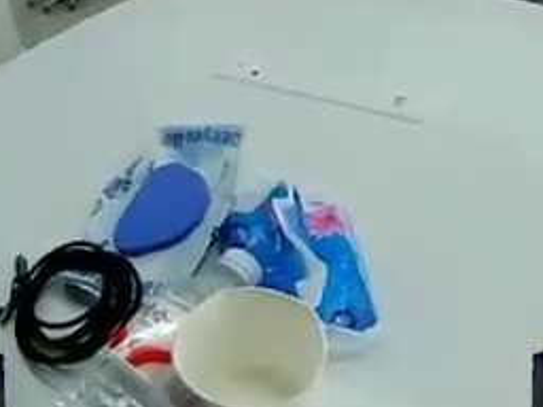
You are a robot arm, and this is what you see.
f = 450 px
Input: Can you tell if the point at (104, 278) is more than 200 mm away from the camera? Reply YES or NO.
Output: YES
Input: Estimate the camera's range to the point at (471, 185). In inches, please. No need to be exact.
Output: around 16 in
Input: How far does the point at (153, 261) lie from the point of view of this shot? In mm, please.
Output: around 358 mm
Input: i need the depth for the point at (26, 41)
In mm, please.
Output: around 2980 mm
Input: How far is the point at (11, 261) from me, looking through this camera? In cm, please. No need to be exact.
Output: around 37 cm
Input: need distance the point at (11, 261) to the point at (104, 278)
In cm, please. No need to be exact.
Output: around 12 cm
